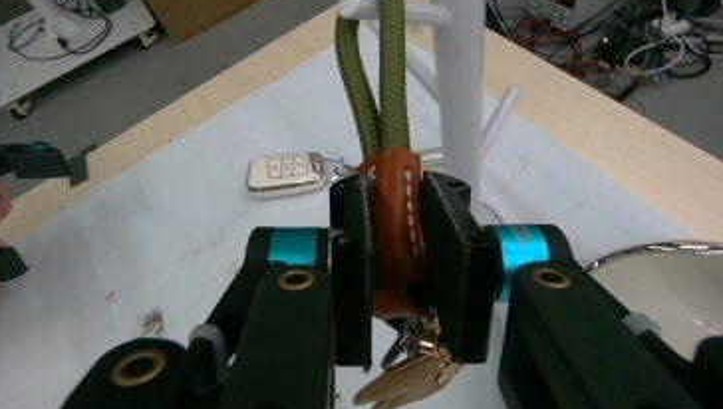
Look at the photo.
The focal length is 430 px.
Input: When you look at this picture and think about how far things are from the camera, which would you say is nearer, point (501, 88) or point (541, 18)?
Output: point (501, 88)
Input: When you look at this picture and think about how far things are from the camera, which would you say is nearer, point (167, 88) or point (557, 185)?
Output: point (557, 185)
Input: When you look at this picture and think about how far things are from the camera, which would you say is nearer, point (104, 106) or point (380, 332)?
Output: point (380, 332)
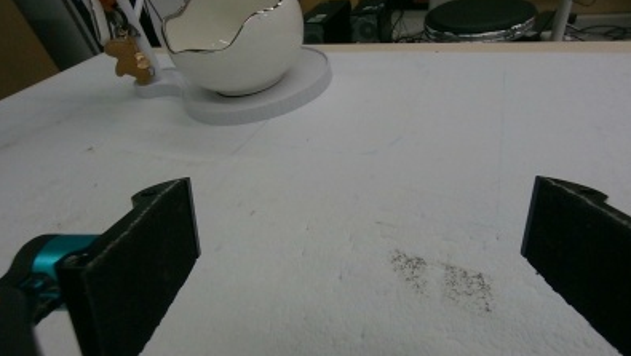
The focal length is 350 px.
Input: When you look at this picture and think about how far things are from the camera, which would you say is nearer, point (500, 56) or point (535, 102)?
Output: point (535, 102)
Input: When you look at this picture and think about how far things are from the camera, which would you say is nearer, point (542, 47) or point (358, 339)?
Output: point (358, 339)
Input: When you look at this picture and think about how far things are from the camera, which would you say is nearer, point (630, 34) or point (96, 134)?
Output: point (96, 134)
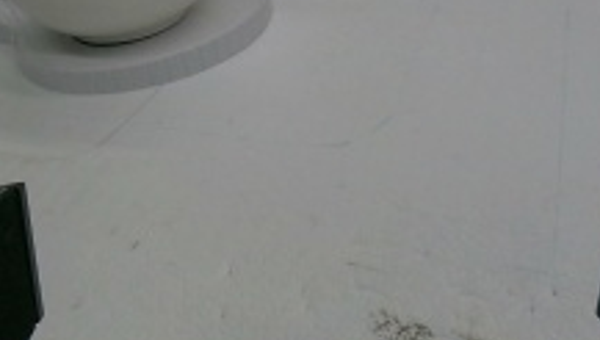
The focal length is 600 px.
Input: When you look at this picture and think about how far things are from the camera, which would you say is nearer, point (347, 192) or point (568, 67)?
Output: point (347, 192)
Input: When you look at this picture and think about how far things are from the camera, which would you say is nearer, point (92, 239) or point (70, 81)?
Output: point (92, 239)
Input: When you look at this picture and think about how far things are from the camera, which would you say is nearer, point (490, 89) or point (540, 164)?
Output: point (540, 164)
